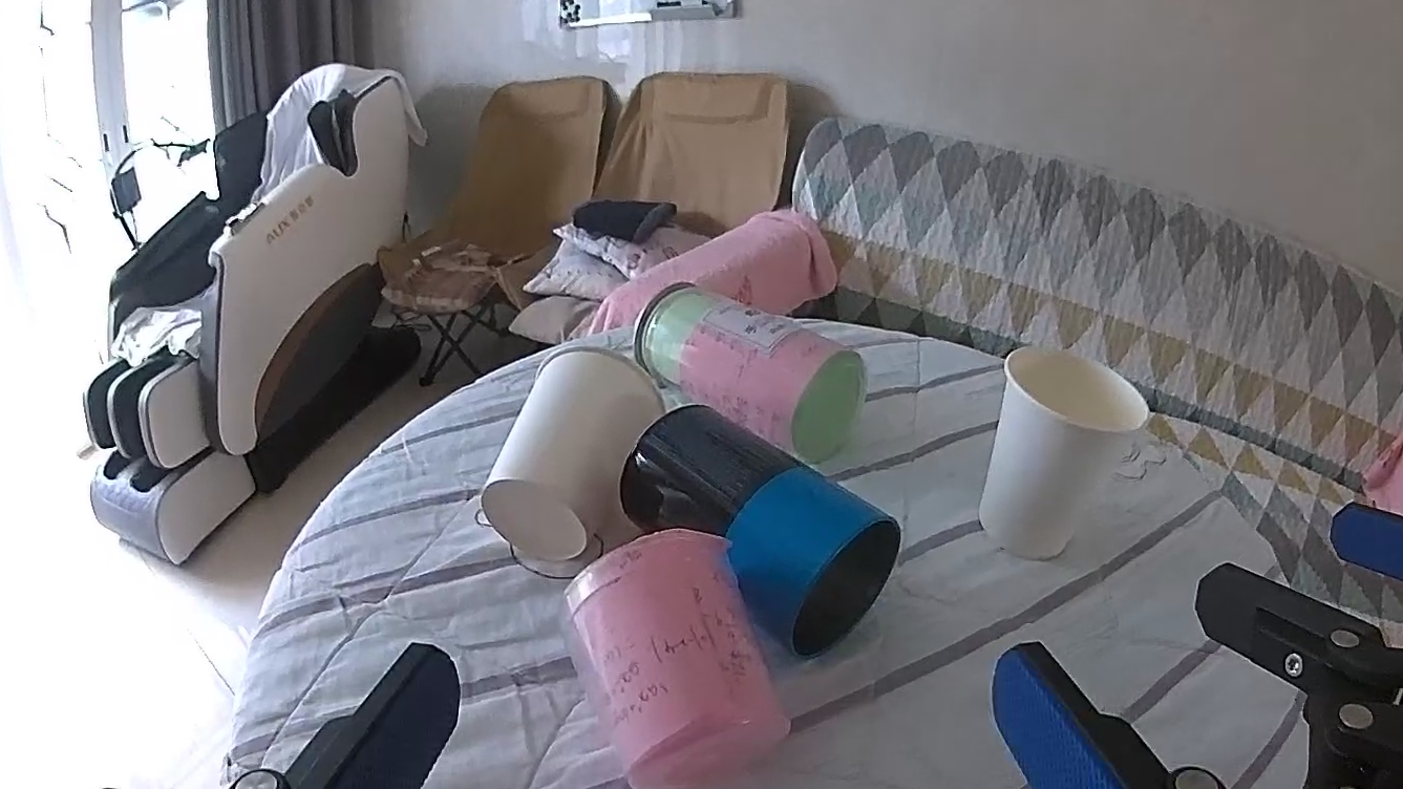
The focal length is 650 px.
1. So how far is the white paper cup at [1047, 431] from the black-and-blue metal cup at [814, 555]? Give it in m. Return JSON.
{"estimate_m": 0.118}
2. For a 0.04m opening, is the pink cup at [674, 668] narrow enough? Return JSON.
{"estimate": false}
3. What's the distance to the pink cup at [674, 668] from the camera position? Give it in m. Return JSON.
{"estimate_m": 0.181}
